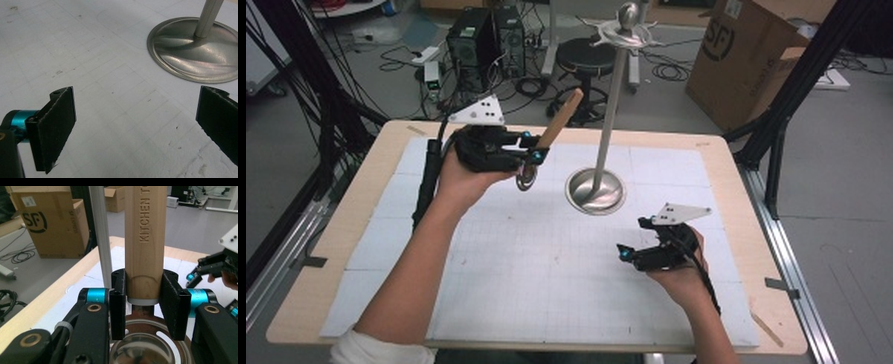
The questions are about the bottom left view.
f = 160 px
Q: Ranking the wooden handle at (144, 242) and the surface at (110, 210) by distance from the camera, which comes out farther?
A: the surface at (110, 210)
Q: Say the depth of the surface at (84, 197). (Unit: millimeters)
A: 1291 millimetres
Q: Is the surface at (87, 310) more than 50 millimetres from where the picture was taken? Reply YES or NO.
A: YES
Q: What distance separates the surface at (184, 321) from the camera in millimeters?
A: 75 millimetres
Q: Identify the one closer to the camera: the surface at (160, 264) or the surface at (39, 351).
A: the surface at (39, 351)
Q: Are the camera and the surface at (33, 246) separated by more than 1000 millimetres? Reply YES or NO.
A: YES
